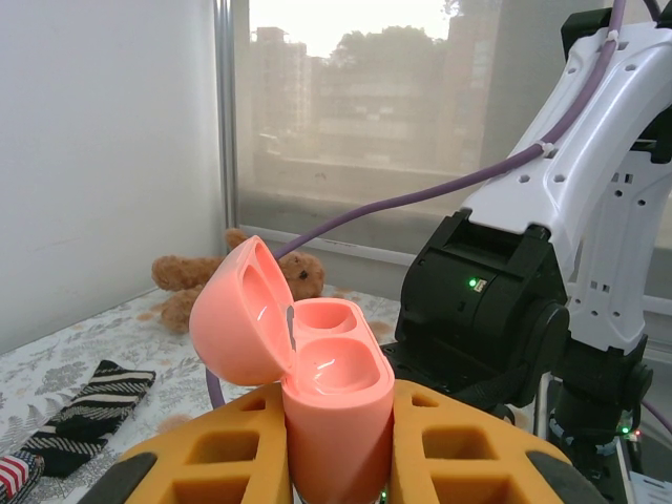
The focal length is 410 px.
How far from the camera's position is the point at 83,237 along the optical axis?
74.7 centimetres

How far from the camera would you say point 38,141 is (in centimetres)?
65.2

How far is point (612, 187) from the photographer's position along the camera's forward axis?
0.358m

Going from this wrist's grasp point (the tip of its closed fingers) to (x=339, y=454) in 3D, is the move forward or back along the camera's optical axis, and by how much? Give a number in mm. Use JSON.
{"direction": "back", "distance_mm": 23}

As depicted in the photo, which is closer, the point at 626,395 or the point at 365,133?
the point at 626,395

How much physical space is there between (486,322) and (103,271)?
785 millimetres

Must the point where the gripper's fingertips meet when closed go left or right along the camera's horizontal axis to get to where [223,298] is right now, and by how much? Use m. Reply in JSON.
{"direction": "left", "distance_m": 0.020}

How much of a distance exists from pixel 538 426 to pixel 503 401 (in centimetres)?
35.8

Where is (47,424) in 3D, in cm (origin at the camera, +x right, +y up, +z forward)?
(-32.5, -19.8, 46.8)

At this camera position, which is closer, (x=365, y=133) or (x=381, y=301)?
(x=381, y=301)

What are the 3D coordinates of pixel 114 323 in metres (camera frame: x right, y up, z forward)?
(-0.371, -0.123, 0.703)

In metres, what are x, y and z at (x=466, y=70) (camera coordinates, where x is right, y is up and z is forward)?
(0.256, 0.344, 0.778)

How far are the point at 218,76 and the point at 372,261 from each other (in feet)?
1.817

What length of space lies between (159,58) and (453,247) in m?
0.811

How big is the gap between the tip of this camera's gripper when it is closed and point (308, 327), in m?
0.021

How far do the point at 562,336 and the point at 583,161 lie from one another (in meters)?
0.101

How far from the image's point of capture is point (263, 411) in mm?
78

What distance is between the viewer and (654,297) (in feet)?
2.289

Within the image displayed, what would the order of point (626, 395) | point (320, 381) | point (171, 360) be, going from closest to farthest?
1. point (320, 381)
2. point (626, 395)
3. point (171, 360)

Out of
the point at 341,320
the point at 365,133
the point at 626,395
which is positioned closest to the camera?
the point at 341,320

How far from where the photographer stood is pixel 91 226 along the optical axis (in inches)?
29.84

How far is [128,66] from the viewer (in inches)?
30.20

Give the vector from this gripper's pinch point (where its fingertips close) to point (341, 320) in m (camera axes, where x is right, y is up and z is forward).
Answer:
(0.001, 0.017, 0.012)

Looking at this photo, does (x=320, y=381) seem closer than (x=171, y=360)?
Yes

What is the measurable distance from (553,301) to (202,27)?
95.2 centimetres

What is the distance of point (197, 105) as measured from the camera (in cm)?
93.1

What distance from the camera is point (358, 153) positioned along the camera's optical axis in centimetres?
91.7
